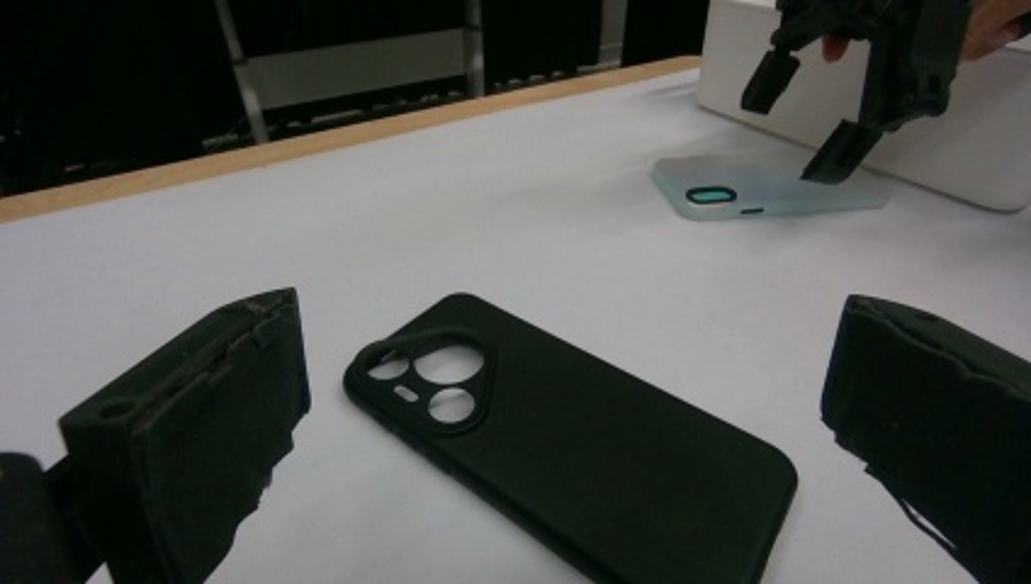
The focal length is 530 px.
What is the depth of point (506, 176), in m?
0.377
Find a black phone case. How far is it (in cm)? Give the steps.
Position in the image: (645, 490)
Edges: (360, 351), (767, 554)
Size in pixels = √((767 - 360)² + (554 - 351)²) = 455 px
True size ≈ 16.3 cm
Distance from the camera = focal length · true size / size in pixels = 530 · 16.3 / 455 = 19.0 cm
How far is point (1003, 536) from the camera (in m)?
0.064
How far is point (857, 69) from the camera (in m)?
0.369
